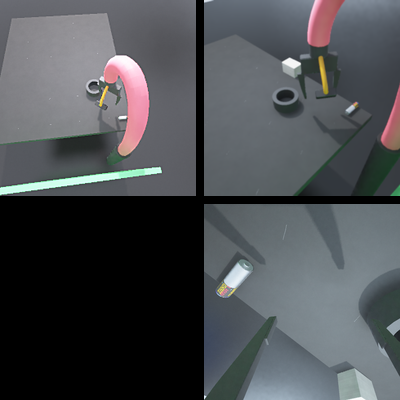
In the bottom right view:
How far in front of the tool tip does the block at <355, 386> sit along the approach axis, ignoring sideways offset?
2.4 cm
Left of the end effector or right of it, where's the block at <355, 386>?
Right
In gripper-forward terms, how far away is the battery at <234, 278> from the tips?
5.3 cm
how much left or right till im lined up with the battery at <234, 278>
Left: 12.0 cm
